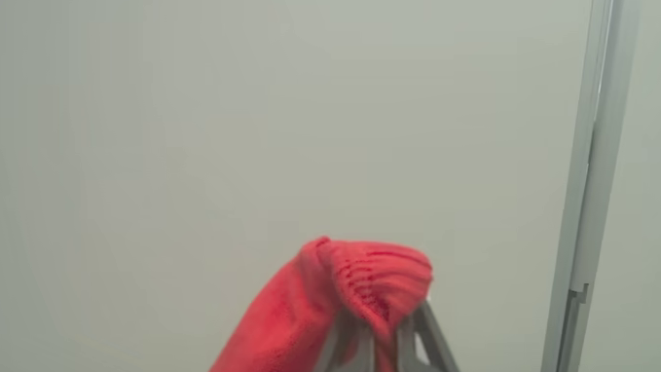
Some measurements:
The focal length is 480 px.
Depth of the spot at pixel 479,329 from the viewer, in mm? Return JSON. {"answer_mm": 722}
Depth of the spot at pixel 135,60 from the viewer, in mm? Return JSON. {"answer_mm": 694}
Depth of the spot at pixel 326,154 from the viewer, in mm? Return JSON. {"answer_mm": 705}
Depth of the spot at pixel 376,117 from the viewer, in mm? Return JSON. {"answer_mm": 701}
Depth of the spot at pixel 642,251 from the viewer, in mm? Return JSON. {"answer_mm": 710}
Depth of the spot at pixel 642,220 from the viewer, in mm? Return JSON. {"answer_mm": 707}
